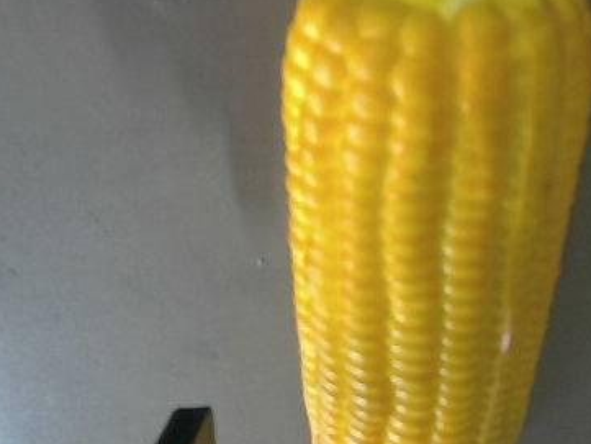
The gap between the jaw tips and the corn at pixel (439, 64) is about 9.0 cm.
